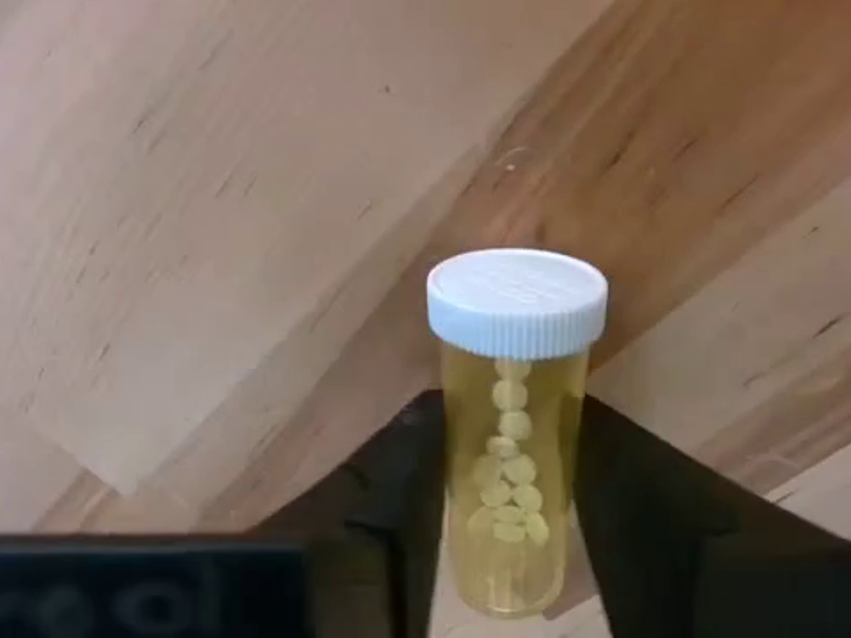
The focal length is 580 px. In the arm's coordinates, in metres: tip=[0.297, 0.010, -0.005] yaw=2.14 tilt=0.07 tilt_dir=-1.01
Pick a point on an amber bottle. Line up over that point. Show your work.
Amber bottle: at (509, 435)
Spot straight below the gripper: (514, 424)
Offset right in the picture ≈ -0.001 m
Offset up in the picture ≈ 0.008 m
Picture right, in the arm's axes = (cos(yaw), sin(yaw)) = (cos(2.14), sin(2.14)) = (-0.539, 0.842)
Picture up, in the arm's axes = (-sin(yaw), cos(yaw)) = (-0.842, -0.539)
Move = offset right × picture right + offset up × picture up = -0.001 × (-0.539, 0.842) + 0.008 × (-0.842, -0.539) = (-0.006, -0.005) m
Goal = tip + move = (0.297, 0.010) + (-0.006, -0.005) = (0.291, 0.005) m
Distance to move = √((-0.006)² + (-0.005)²) = 0.008 m
Lined up to begin with (within 0.02 m)? 0.008 < 0.02, so yes
